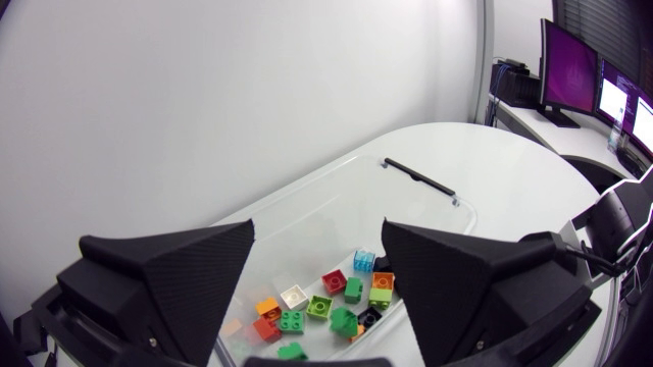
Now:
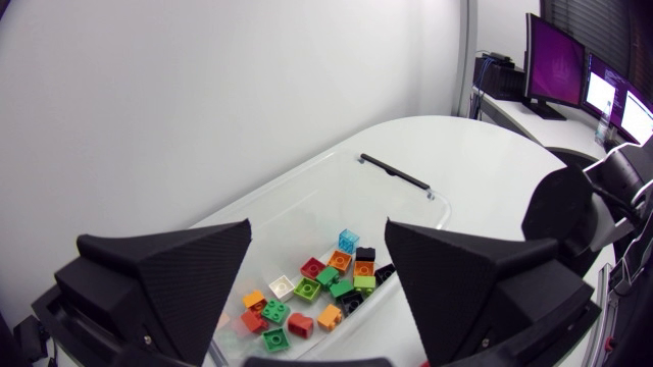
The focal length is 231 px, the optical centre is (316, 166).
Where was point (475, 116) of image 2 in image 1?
[491, 123]
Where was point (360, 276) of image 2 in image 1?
[378, 289]
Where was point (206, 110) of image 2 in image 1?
[222, 110]
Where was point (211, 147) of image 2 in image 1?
[226, 148]
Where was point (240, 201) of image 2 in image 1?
[254, 205]
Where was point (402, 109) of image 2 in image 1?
[420, 115]
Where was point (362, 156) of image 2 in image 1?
[386, 160]
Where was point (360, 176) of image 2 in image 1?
[383, 181]
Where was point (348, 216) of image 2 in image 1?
[368, 223]
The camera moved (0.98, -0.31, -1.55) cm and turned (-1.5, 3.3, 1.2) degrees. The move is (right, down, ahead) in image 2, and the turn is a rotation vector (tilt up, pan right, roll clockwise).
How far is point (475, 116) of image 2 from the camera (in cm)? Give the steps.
Match in image 1: (491, 123)
Lens distortion: too large to triangulate
Depth ≈ 119.5 cm
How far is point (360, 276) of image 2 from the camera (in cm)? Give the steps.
Match in image 1: (378, 289)
Lens distortion: too large to triangulate
Depth ≈ 31.5 cm
